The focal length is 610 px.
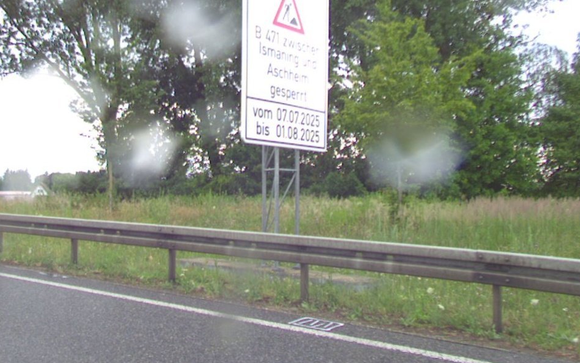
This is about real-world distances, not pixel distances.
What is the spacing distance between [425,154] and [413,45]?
2716 millimetres

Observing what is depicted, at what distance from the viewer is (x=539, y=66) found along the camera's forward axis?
1308 inches

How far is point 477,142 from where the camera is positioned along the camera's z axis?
2917cm

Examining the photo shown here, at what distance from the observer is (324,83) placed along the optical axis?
378 inches

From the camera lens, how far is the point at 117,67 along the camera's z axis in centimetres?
1987

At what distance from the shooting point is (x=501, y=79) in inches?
1186

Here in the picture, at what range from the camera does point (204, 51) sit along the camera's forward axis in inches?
1496

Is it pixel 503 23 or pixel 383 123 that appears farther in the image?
pixel 503 23

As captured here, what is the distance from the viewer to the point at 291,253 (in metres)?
6.96

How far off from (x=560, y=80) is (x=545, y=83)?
0.99 meters

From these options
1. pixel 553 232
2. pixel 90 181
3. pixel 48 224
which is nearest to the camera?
pixel 48 224

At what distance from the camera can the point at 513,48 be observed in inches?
1264

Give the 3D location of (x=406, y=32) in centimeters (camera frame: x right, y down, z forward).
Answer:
(280, -357, 1573)

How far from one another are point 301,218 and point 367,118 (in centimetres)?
288

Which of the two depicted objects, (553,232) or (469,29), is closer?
(553,232)

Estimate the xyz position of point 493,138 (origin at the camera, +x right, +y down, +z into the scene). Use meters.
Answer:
(9.00, -1.95, 29.75)

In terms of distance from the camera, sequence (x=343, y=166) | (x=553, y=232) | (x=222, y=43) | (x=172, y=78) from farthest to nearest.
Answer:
(x=172, y=78)
(x=222, y=43)
(x=343, y=166)
(x=553, y=232)

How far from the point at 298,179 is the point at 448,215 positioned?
20.7m

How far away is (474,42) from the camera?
30749mm

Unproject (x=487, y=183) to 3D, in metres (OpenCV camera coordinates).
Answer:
(8.84, 0.03, 30.05)

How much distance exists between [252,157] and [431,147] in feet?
66.2

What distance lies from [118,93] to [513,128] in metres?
19.1

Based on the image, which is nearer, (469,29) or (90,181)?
(469,29)
